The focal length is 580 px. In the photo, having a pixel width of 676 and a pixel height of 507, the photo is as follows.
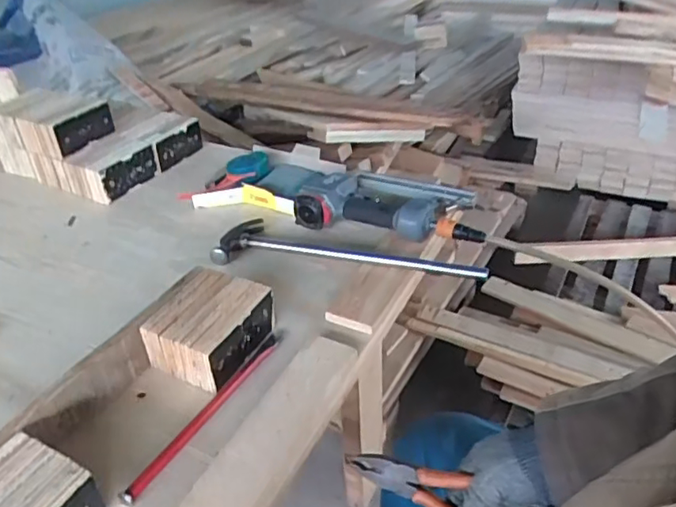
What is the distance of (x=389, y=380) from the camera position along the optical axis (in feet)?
4.09

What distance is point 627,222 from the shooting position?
1859 mm

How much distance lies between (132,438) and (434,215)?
1.531 feet

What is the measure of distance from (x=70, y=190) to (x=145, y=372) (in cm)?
49.7

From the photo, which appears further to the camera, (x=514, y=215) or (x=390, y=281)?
(x=514, y=215)

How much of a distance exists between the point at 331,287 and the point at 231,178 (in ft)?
1.04

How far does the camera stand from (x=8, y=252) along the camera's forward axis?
844 millimetres

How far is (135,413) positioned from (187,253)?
0.28 metres

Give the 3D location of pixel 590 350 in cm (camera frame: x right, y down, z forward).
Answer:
(53.5, 20.6, 123.9)

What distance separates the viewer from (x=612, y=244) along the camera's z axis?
1.66 metres

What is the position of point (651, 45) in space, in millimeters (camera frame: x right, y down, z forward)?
(866, -574, 1612)

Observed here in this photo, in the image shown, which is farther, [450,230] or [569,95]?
[569,95]

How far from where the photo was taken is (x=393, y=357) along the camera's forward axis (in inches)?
49.60

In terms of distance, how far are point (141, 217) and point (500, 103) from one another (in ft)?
6.71

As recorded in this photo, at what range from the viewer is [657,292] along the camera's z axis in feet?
4.93

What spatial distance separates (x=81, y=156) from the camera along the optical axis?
0.95m

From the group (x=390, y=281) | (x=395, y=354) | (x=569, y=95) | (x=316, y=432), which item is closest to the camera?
(x=316, y=432)

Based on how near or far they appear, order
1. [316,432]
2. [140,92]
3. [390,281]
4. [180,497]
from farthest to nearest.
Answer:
[140,92] → [390,281] → [316,432] → [180,497]

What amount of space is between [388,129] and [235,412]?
1.08 m

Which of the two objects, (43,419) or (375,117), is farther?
(375,117)

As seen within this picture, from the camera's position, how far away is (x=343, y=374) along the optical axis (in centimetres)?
61.7

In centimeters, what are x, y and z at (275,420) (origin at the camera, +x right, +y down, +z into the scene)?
(-6.0, 16.0, 56.0)

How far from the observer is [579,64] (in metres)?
1.99
